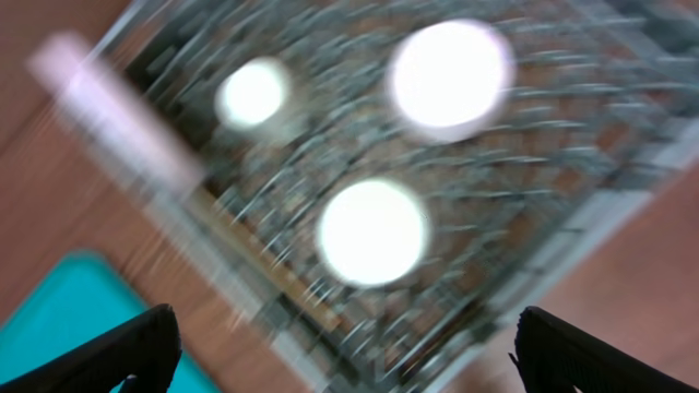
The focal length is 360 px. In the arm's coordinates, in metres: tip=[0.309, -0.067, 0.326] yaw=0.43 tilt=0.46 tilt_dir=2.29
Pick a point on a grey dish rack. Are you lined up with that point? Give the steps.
Grey dish rack: at (544, 183)
Going straight down, the gripper lands at: (382, 234)
Gap right in the picture: about 0.175 m
Gap up in the picture: about 0.052 m
Picture right, in the arm's axes = (cos(yaw), sin(yaw)) = (cos(0.43), sin(0.43)) = (0.909, 0.417)
Picture up, in the arm's axes = (-sin(yaw), cos(yaw)) = (-0.417, 0.909)
Move = gap right * picture right + gap up * picture up = 0.175 * (0.909, 0.417) + 0.052 * (-0.417, 0.909) = (0.137, 0.120) m
New position = tip + move = (0.309, -0.067) + (0.137, 0.120) = (0.446, 0.053) m
Length of the move = sqrt(0.137^2 + 0.120^2) = 0.182 m
Lined up (within 0.02 m)? 0.182 >= 0.02, so no
